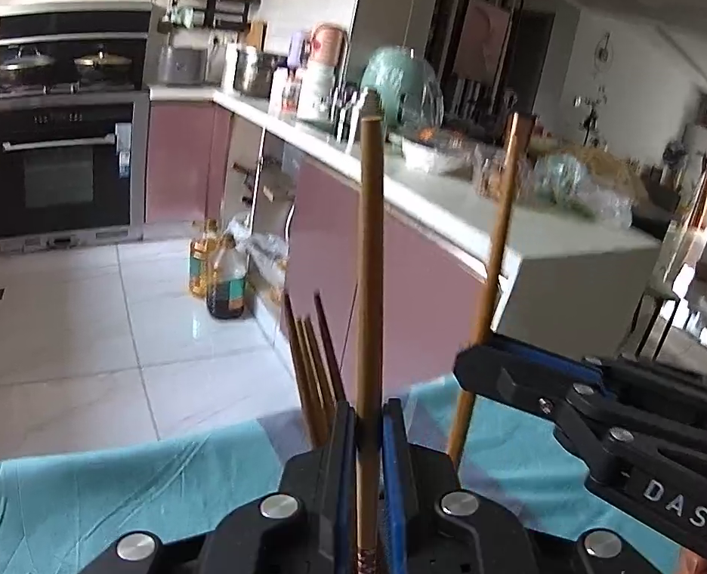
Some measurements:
Does the spot at column 212, row 112 appear deeper in the image than the spot at column 596, row 390?
Answer: yes
Depth comparison between the spot at column 307, row 445 and the spot at column 700, row 455: which is farther?
Answer: the spot at column 307, row 445
How far back from the lens is the spot at column 581, row 390?
Answer: 0.140 m
Seen from the camera, which is farther off, the spot at column 263, row 89 or the spot at column 684, row 128?
Answer: the spot at column 684, row 128
Taking depth into account, what's the distance between the spot at column 307, row 445 and the spot at column 684, row 128?
Answer: 6.315 m
Length of the straight line joining the spot at column 263, row 89 and the spot at column 212, row 112?
Answer: 0.356 m
Checking: how far is the spot at column 700, row 455 from the spot at column 581, row 390?
Answer: 0.049 m
